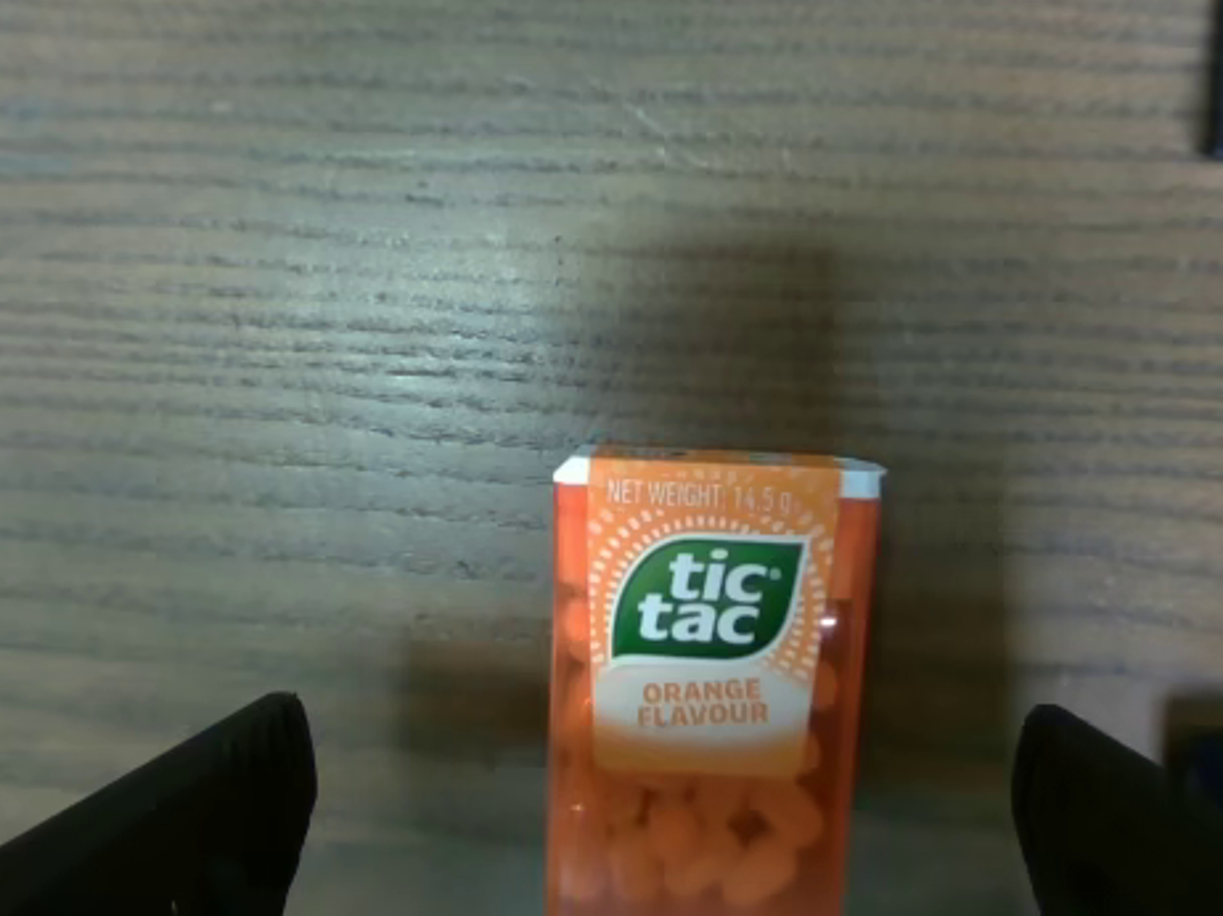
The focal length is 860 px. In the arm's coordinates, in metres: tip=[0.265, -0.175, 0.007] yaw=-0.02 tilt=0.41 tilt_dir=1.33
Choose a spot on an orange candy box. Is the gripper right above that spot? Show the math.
Orange candy box: pixel (700, 692)
Where the gripper would land: (648, 759)
Offset right in the picture ≈ 0.006 m
Offset up in the picture ≈ 0.010 m
Picture right, in the arm's axes = (cos(yaw), sin(yaw)) = (cos(-0.02), sin(-0.02)) = (1.000, -0.020)
Picture up, in the arm's axes = (-sin(yaw), cos(yaw)) = (0.020, 1.000)
Move = offset right × picture right + offset up × picture up = 0.006 × (1.000, -0.020) + 0.010 × (0.020, 1.000) = (0.006, 0.010) m
Goal = tip + move = (0.265, -0.175) + (0.006, 0.010) = (0.271, -0.165) m
Length of the move = √(0.006² + 0.010²) = 0.012 m
Lined up (within 0.02 m)? 0.012 < 0.02, so yes
